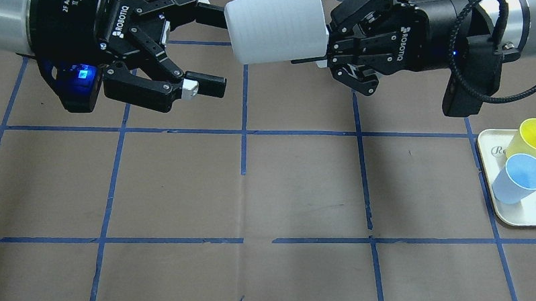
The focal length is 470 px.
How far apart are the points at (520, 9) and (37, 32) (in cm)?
44.8
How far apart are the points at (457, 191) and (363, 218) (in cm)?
20.4
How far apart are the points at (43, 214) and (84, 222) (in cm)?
7.9
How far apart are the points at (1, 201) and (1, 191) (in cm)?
2.1
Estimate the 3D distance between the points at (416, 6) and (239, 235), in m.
0.533
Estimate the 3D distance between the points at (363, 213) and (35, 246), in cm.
59.7
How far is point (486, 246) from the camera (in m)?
0.868
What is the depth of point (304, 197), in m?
0.902
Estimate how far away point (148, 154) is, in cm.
93.5
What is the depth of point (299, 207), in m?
0.890
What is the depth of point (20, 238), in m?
0.833
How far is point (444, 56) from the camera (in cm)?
46.6
